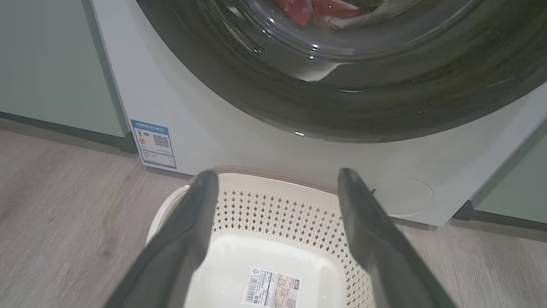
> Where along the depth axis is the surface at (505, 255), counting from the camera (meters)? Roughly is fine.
about 0.59 m
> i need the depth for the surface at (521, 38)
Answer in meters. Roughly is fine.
about 0.29 m
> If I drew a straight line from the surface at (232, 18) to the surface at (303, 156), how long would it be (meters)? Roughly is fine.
about 0.25 m
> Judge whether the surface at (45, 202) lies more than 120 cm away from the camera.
no
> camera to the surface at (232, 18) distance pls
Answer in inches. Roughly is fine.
about 14 in
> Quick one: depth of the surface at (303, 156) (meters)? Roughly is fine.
about 0.52 m
